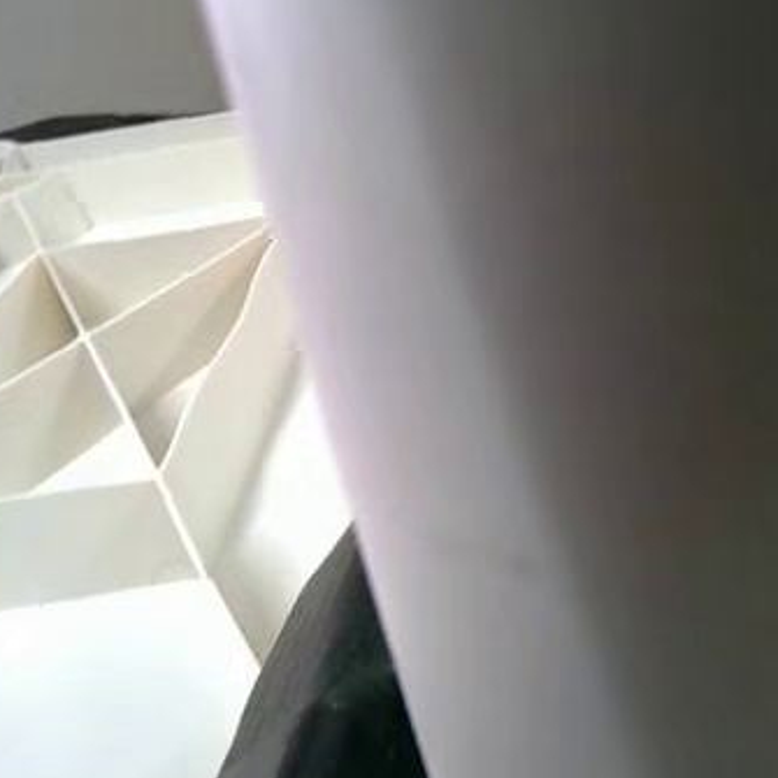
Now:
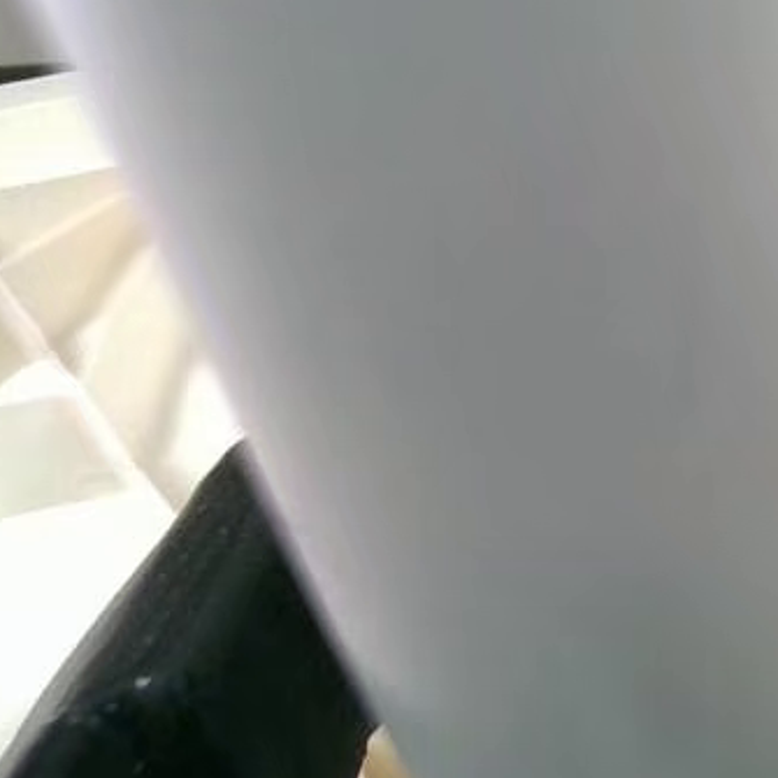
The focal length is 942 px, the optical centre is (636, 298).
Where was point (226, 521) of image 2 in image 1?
on the gripper
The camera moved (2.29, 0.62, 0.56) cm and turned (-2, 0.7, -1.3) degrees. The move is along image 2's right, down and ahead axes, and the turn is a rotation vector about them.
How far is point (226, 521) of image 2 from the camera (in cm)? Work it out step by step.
Same point in image 1: it moves with the camera, so can't triangulate
Depth ≈ 6.8 cm
